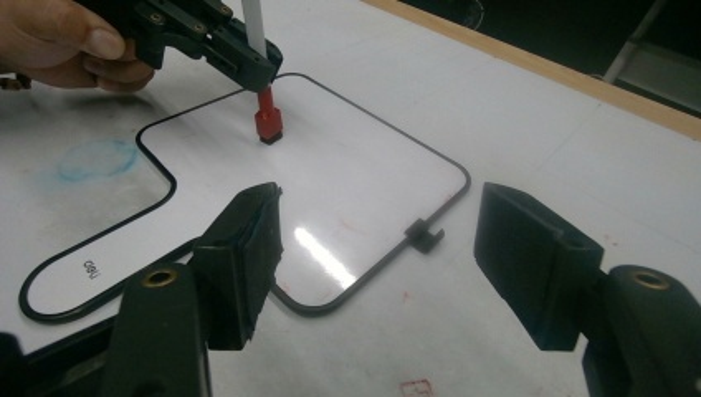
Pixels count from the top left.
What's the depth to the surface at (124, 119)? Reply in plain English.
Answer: The surface at (124, 119) sits about 279 mm away.
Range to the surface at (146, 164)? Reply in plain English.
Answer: I'd say 246 mm.
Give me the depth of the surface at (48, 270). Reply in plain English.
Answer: Depth: 183 mm.
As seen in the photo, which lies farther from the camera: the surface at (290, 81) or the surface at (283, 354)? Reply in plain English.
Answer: Farther: the surface at (290, 81)
